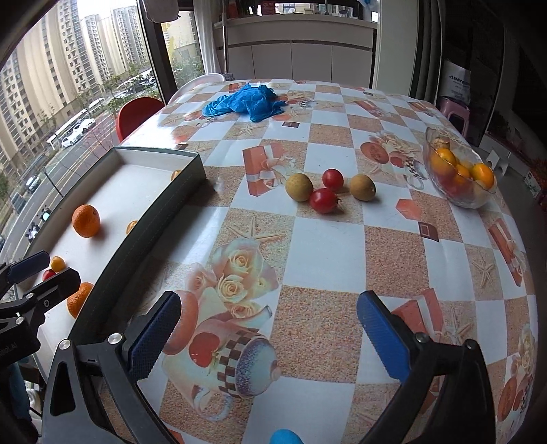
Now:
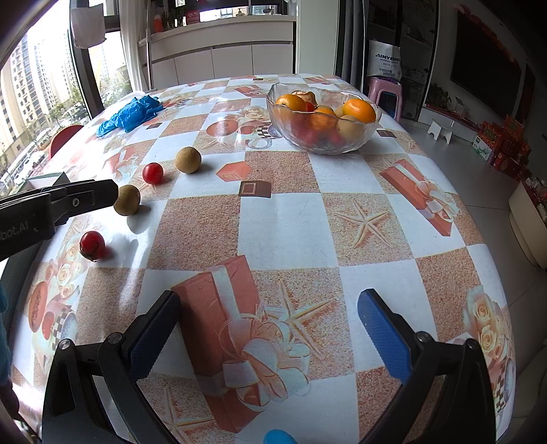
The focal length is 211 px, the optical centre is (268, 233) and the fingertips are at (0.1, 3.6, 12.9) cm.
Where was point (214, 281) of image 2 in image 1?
[419, 307]
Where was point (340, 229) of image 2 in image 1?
[474, 274]
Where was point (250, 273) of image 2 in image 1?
[437, 302]
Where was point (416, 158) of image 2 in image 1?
[506, 217]
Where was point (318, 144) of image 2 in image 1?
[460, 199]
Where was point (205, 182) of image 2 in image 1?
[391, 215]
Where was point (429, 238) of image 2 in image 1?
[511, 286]
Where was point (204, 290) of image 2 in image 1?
[414, 314]
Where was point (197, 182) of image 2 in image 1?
[382, 212]
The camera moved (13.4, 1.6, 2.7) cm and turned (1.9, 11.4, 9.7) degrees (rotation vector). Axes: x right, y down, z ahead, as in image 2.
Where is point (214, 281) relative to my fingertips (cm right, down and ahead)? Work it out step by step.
Same point in image 1: (419, 307)
Lens distortion: too large to triangulate
Estimated depth ≈ 12.1 cm
Right of the camera ≈ -3.2 cm
Down from the camera ≈ 2.9 cm
From the fingertips = (right, down, depth) − fingertips = (-3.2, 2.9, 12.1) − (0.1, 3.6, 12.9) = (-3.3, -0.7, -0.8) cm
Between the fingers? maybe
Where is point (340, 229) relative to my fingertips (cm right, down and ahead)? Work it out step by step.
Same point in image 1: (474, 274)
Lens distortion: too large to triangulate
Estimated depth ≈ 14.3 cm
Right of the camera ≈ 5.1 cm
Down from the camera ≈ -0.3 cm
From the fingertips = (right, down, depth) − fingertips = (5.1, -0.3, 14.3) − (0.1, 3.6, 12.9) = (5.0, -3.9, 1.4) cm
Between the fingers? no
